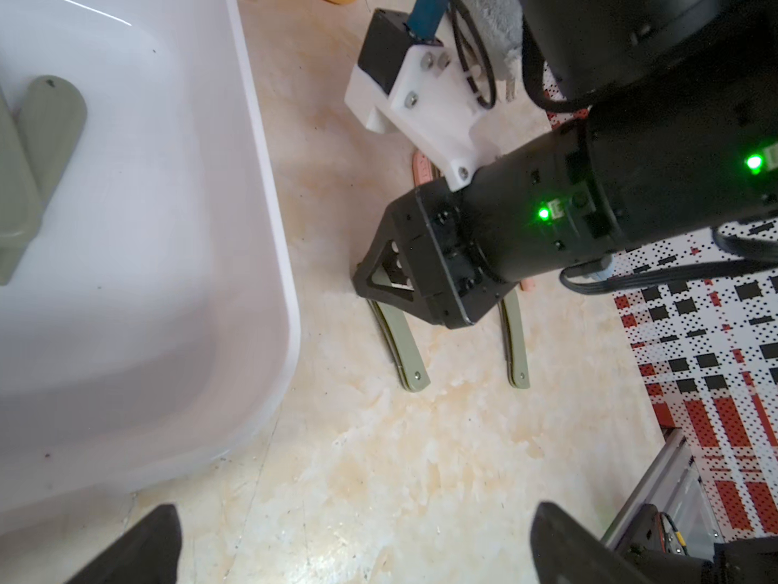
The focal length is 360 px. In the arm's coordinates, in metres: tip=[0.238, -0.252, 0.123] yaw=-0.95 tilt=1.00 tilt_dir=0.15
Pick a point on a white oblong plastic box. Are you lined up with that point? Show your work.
White oblong plastic box: pixel (15, 399)
Spot straight below the gripper: (222, 497)
Gap right in the image ≈ -0.088 m
Gap up in the image ≈ 0.036 m
Image right, in the arm's axes = (cos(yaw), sin(yaw)) = (cos(-0.95), sin(-0.95)) = (0.582, -0.813)
Image up, in the arm's axes = (-sin(yaw), cos(yaw)) = (0.813, 0.582)
Move = gap right × image right + gap up × image up = -0.088 × (0.582, -0.813) + 0.036 × (0.813, 0.582) = (-0.022, 0.092) m
Goal = tip + move = (0.238, -0.252) + (-0.022, 0.092) = (0.216, -0.160) m
Length of the move = √((-0.022)² + 0.092²) = 0.095 m
Lined up (within 0.02 m)? 0.095 ≥ 0.02, so no
